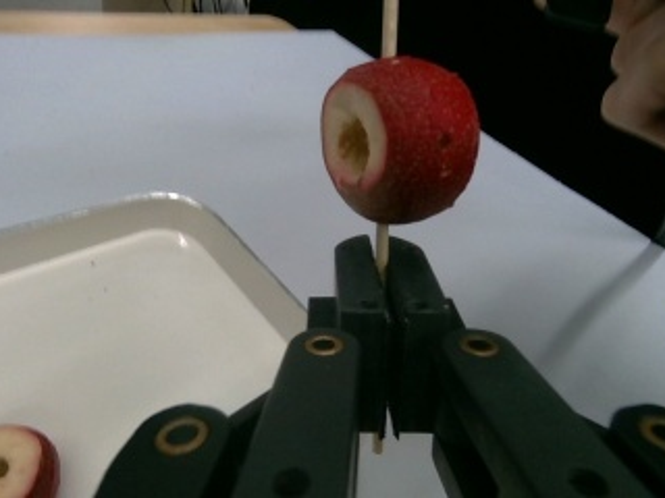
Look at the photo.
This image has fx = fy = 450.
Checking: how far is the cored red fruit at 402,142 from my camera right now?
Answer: About 3.0 inches
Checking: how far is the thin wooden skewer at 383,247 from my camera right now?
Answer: About 3.6 inches
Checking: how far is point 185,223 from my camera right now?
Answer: About 9.1 inches
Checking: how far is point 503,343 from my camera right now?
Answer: About 2.8 inches
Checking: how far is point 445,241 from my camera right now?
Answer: About 11.8 inches
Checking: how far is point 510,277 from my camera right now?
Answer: About 11.5 inches
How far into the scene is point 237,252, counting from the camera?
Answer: About 8.6 inches
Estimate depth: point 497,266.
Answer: About 11.7 inches
